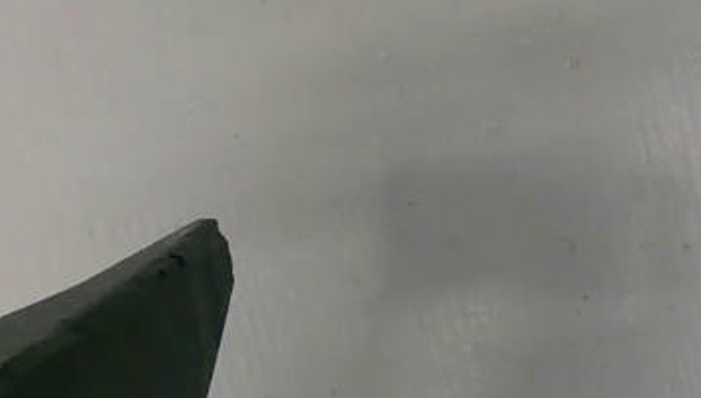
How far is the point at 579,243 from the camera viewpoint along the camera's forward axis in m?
0.218

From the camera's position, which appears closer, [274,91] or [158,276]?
[158,276]

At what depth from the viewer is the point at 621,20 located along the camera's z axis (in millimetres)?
215

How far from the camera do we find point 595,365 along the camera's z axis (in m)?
0.218

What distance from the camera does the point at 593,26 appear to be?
0.216 meters

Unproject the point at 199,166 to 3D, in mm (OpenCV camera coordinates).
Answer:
(-40, -9, 242)

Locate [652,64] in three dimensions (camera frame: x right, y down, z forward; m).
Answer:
(0.080, -0.035, 0.213)

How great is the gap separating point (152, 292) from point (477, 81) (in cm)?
12.6

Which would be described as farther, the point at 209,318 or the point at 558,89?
the point at 558,89

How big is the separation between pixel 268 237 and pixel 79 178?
0.056 m

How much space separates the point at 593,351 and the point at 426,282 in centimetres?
4.7

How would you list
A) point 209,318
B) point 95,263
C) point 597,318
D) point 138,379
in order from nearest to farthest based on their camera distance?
point 138,379
point 209,318
point 597,318
point 95,263

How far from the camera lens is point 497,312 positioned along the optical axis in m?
0.224

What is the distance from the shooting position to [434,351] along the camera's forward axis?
0.747ft

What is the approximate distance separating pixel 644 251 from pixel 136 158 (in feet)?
0.461

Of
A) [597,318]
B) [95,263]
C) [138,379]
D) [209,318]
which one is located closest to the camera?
[138,379]

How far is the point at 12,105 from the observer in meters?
0.255

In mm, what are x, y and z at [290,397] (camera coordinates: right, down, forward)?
(-15, 53, 237)

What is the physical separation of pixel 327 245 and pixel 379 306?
0.070 ft

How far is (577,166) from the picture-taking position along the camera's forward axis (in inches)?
8.59

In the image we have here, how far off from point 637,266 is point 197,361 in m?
0.123

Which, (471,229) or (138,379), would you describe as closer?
(138,379)

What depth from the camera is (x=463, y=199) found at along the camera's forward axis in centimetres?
22.5
